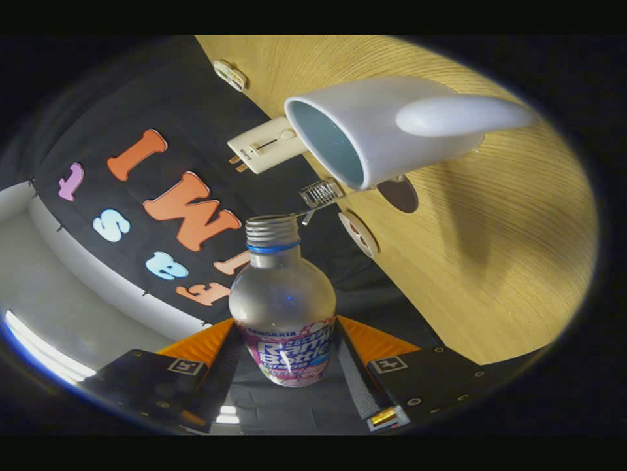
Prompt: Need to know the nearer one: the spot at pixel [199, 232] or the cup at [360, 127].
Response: cup at [360, 127]

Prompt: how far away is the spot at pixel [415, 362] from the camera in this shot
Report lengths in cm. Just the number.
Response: 6.9

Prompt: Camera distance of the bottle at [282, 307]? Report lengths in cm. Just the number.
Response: 10.3

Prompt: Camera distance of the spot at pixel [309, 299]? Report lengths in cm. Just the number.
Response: 10.8

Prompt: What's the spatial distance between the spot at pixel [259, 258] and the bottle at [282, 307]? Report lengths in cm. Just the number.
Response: 3.2

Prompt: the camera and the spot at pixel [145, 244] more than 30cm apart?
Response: Yep.

